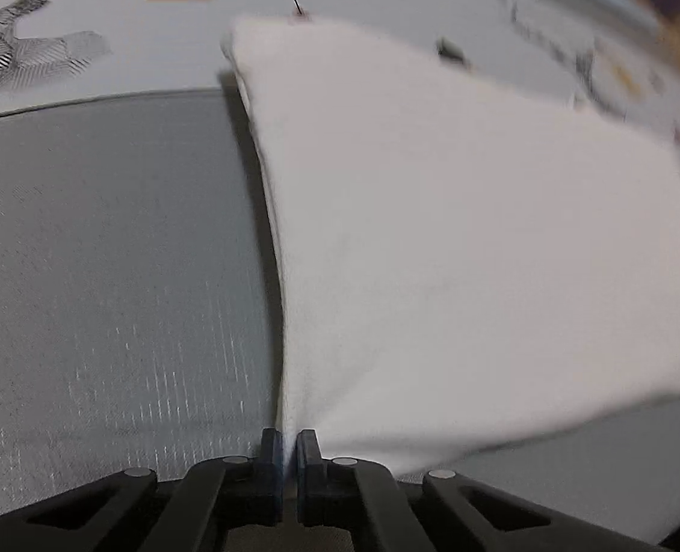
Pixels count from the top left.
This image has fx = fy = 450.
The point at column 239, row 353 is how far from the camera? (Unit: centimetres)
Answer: It's 18.9 cm away.
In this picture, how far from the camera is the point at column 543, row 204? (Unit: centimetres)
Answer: Around 26.5 cm.
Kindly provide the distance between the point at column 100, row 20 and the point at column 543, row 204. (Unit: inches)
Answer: That's roughly 13.2 in.
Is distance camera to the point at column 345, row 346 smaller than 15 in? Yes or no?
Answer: Yes
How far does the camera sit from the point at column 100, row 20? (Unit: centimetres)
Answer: About 25.9 cm from the camera.
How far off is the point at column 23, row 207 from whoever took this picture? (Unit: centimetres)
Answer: 18.5 cm from the camera.
